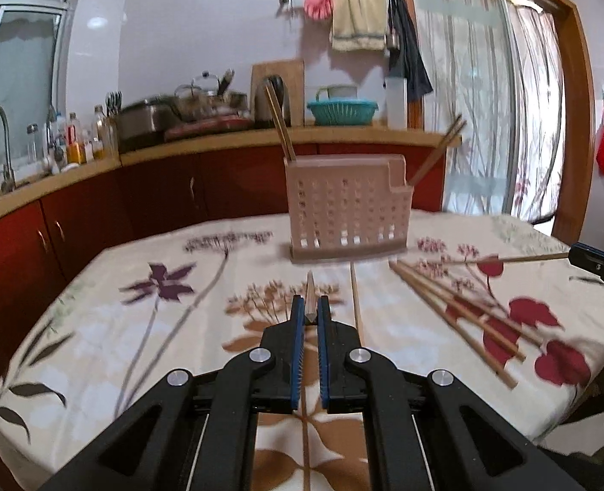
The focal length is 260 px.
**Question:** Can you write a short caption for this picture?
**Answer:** A black two-fingered gripper reaches over a floral-covered table in a kitchen.

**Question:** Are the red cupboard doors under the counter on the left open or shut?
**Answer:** The red cupboard doors on the left are shut.

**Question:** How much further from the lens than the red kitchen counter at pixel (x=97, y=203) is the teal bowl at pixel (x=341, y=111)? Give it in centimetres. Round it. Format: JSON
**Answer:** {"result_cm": 21}

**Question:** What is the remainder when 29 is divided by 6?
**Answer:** The remainder is 5.

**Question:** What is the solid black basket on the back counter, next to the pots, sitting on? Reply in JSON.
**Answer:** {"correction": "The basket on the back counter is teal, not solid black.", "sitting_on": "the wooden countertop"}

